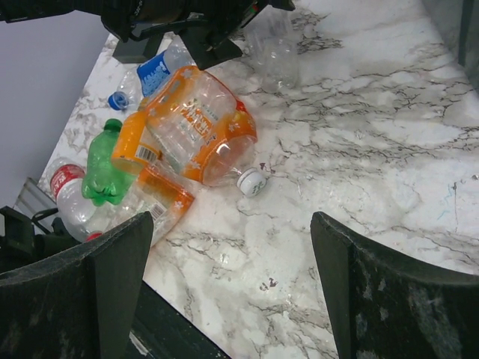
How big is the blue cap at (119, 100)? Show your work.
Actual size ≈ 3.4 cm
Edge pixels: (110, 105), (127, 97)
Apparent size = √((127 − 110)² + (105 − 97)²) = 19 px
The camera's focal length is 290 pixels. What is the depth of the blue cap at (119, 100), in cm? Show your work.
Depth = focal length × actual size ÷ apparent size = 290 × 3.4 ÷ 19 = 51.9 cm
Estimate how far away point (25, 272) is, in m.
0.078
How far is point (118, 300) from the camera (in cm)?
10.9
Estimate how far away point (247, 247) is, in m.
0.340
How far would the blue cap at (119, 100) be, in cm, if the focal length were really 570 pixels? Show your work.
Depth = focal length × actual size ÷ apparent size = 570 × 3.4 ÷ 19 = 102.0 cm
